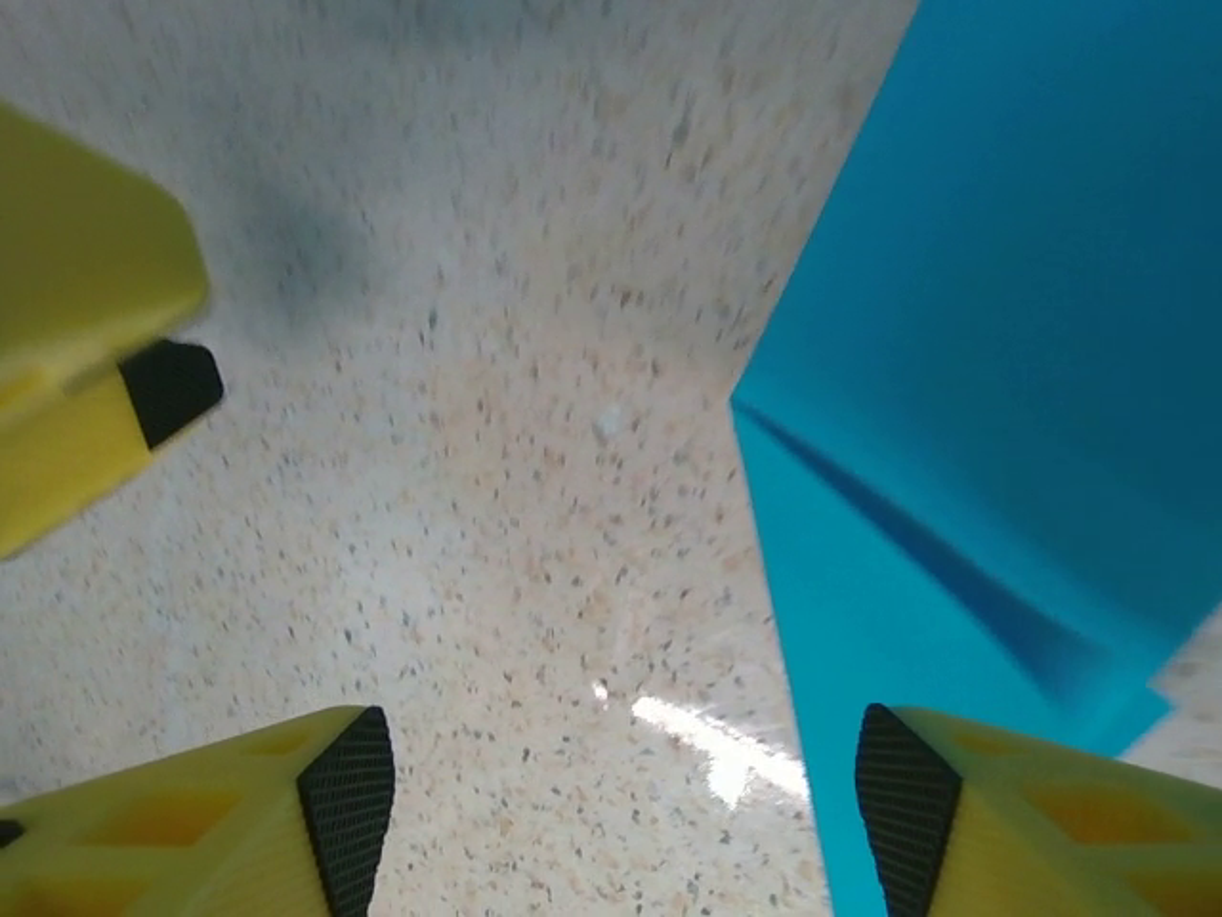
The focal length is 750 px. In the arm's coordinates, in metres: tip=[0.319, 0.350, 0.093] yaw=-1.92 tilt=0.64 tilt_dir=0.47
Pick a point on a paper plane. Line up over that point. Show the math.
Paper plane: pixel (993, 344)
Going straight down, the gripper lands at: (803, 606)
Error right in the picture ≈ 0.038 m
Error up in the picture ≈ 0.055 m
Picture right, in the arm's axes = (cos(yaw), sin(yaw)) = (cos(-1.92), sin(-1.92)) = (-0.342, -0.940)
Picture up, in the arm's axes = (-sin(yaw), cos(yaw)) = (0.940, -0.342)
Move = error right * picture right + error up * picture up = 0.038 * (-0.342, -0.940) + 0.055 * (0.940, -0.342) = (0.039, -0.055) m
Target = tip + move = (0.319, 0.350) + (0.039, -0.055) = (0.358, 0.295) m
Distance to move = sqrt(0.039^2 + (-0.055)^2) = 0.067 m
Lined up before the move (within 0.02 m)? 0.067 >= 0.02, so no
